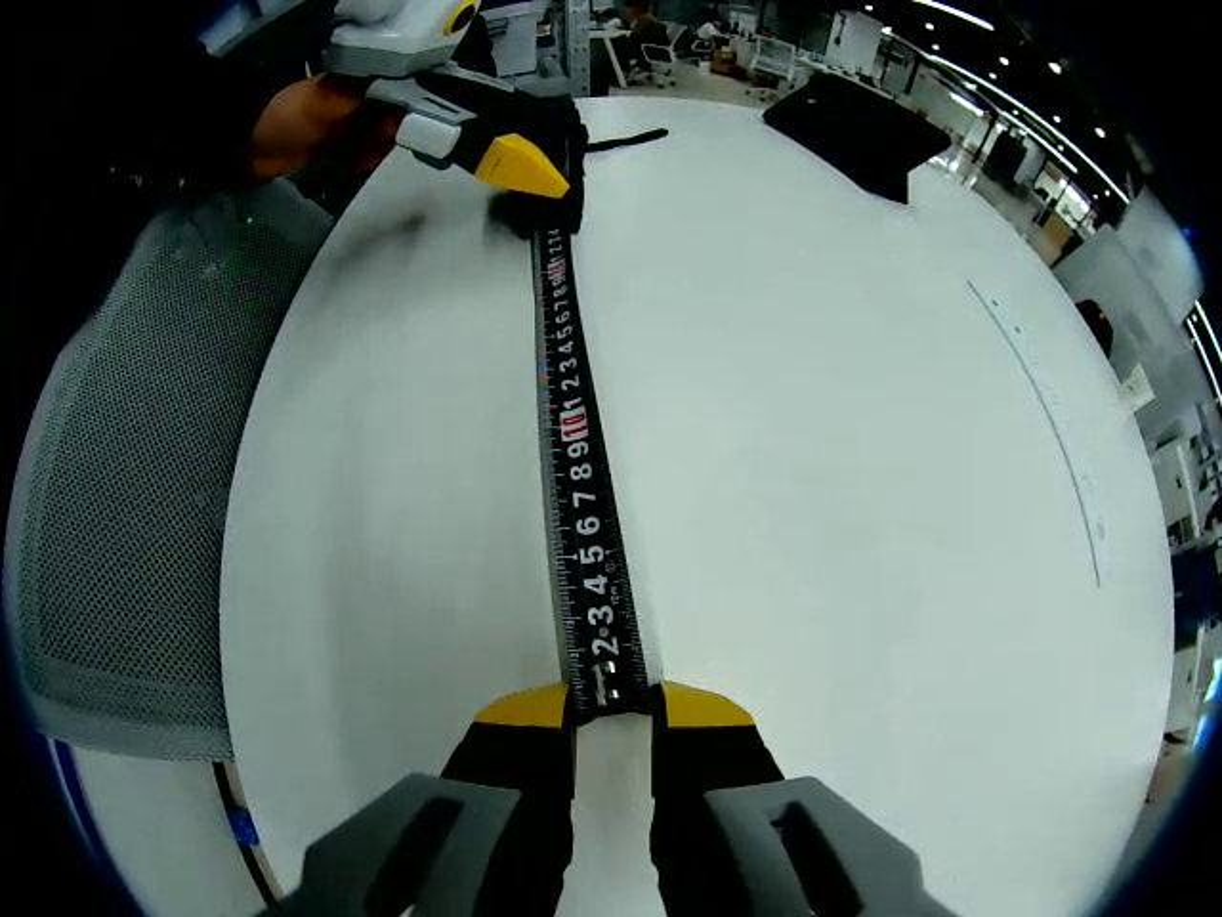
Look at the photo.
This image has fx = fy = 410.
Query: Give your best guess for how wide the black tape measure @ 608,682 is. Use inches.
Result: about 0.9 in
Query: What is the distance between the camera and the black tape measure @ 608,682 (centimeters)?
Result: about 10.9 cm
